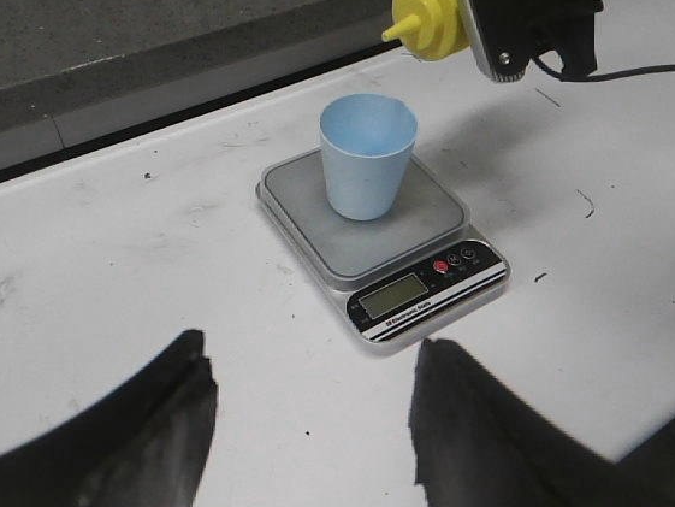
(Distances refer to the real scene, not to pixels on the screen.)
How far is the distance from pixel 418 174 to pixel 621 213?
0.651ft

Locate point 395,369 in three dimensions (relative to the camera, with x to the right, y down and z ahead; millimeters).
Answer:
(43, 87, 449)

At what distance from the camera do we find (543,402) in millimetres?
437

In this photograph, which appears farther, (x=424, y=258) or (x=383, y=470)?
(x=424, y=258)

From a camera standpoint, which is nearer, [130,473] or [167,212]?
[130,473]

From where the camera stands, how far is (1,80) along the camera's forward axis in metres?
0.500

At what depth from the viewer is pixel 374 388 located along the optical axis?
0.438 meters

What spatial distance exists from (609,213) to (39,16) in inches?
22.71

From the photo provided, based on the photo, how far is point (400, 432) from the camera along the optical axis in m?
0.417

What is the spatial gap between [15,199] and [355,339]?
344mm

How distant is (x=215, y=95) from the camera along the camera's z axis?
633mm

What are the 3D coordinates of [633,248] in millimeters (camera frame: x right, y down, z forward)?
(263, -5, 536)

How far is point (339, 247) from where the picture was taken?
47.5cm

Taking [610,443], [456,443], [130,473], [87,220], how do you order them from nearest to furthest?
[130,473], [456,443], [610,443], [87,220]

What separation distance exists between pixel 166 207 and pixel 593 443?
0.399 meters

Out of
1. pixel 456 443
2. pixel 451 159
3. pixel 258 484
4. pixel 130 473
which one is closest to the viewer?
pixel 130 473

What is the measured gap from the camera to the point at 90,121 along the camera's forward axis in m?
0.568

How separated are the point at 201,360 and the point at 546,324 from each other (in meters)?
0.418

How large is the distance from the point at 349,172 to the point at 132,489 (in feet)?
1.235

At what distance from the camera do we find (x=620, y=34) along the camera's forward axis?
30.09 inches

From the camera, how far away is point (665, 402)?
1.448 ft

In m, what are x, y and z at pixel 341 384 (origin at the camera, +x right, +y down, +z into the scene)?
(0.003, 0.097, 0.438)

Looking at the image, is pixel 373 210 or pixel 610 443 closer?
pixel 610 443
